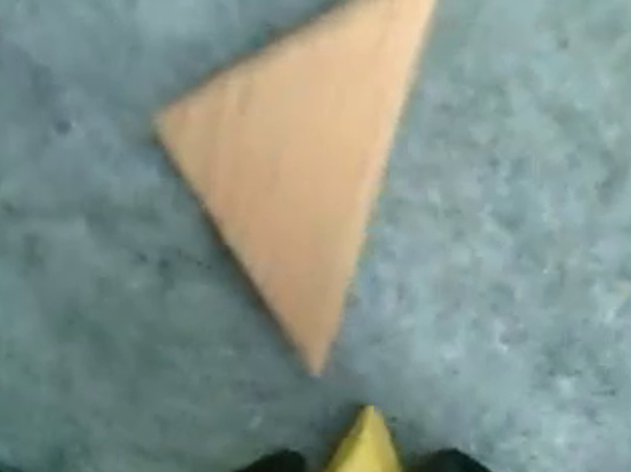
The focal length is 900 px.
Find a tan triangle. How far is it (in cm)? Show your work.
Location: (282, 139)
Opposite edges: (178, 101), (385, 164)
Apparent size = sqrt((385 - 178)^2 + (164 - 101)^2) = 216 px
Physical size ≈ 2.2 cm
Depth = focal length * physical size / apparent size = 900 * 2.2 / 216 = 9.2 cm
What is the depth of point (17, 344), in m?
0.119
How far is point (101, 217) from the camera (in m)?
0.109
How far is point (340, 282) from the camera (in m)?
0.097
